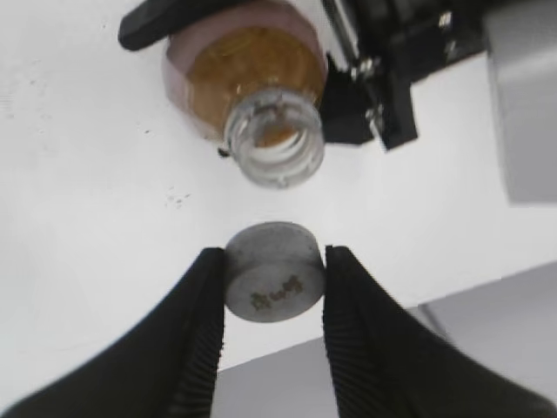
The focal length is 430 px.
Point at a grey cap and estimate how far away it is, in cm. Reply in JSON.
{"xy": [272, 271], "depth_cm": 11.2}
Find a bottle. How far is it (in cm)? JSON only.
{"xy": [248, 73], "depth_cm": 13.8}
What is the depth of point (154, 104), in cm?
32.7
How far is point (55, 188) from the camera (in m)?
0.349
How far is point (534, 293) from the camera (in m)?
0.573
